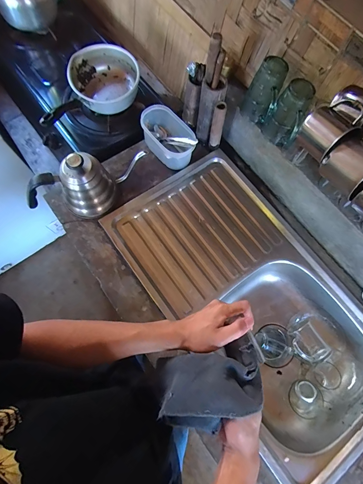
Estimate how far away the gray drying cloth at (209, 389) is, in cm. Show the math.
Endpoints: (155, 382), (262, 382)
True span ≈ 15.6 cm
Apparent span = 262 - 155 = 107 px
Focal length ≈ 270 px
Depth = focal length * true span / apparent span = 270 * 15.6 / 107 = 39.4 cm
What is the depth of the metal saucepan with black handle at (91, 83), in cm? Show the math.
Endpoints: (41, 125), (134, 57)
True span ≈ 32.5 cm
Apparent span = sqrt((134 - 41)^2 + (125 - 57)^2) = 115 px
Depth = focal length * true span / apparent span = 270 * 32.5 / 115 = 76.3 cm
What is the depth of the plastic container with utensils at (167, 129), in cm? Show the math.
Endpoints: (142, 112), (190, 160)
True span ≈ 18.8 cm
Apparent span = sqrt((190 - 142)^2 + (160 - 112)^2) = 68 px
Depth = focal length * true span / apparent span = 270 * 18.8 / 68 = 74.6 cm
